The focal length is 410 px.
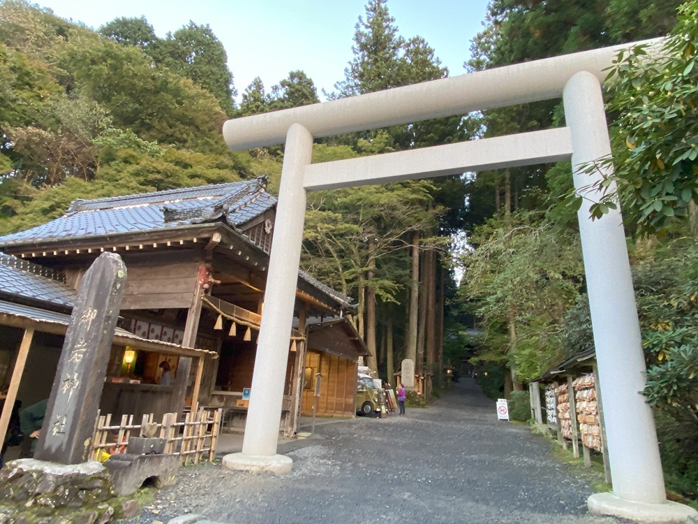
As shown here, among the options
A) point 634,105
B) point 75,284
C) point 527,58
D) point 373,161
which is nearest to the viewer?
point 634,105

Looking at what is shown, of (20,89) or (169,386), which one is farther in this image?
(20,89)

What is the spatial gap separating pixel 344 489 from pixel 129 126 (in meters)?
24.7

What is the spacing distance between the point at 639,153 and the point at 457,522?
3544mm

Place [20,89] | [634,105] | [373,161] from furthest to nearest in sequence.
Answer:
1. [20,89]
2. [373,161]
3. [634,105]

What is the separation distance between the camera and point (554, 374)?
838 cm

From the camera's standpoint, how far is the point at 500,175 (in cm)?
2075

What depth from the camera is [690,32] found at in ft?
8.98

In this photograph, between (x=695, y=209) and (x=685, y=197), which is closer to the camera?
(x=685, y=197)

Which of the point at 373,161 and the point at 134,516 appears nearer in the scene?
the point at 134,516

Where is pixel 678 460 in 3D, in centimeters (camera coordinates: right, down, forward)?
(498, 300, 618)

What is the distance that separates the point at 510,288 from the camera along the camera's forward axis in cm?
988

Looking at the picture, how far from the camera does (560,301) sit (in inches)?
406

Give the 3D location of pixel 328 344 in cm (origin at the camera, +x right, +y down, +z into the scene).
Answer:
(-66, 262, 1308)

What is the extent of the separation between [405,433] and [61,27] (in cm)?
3613

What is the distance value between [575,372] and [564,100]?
4793mm

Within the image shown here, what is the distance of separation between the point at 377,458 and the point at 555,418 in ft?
18.0

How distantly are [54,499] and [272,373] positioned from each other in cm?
270

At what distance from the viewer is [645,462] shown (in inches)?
160

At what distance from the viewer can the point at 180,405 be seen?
20.7 ft

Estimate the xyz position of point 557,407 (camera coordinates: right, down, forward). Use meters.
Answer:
(4.98, 3.48, 9.77)

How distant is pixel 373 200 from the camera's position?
1966cm

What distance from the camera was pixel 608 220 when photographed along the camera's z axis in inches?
186
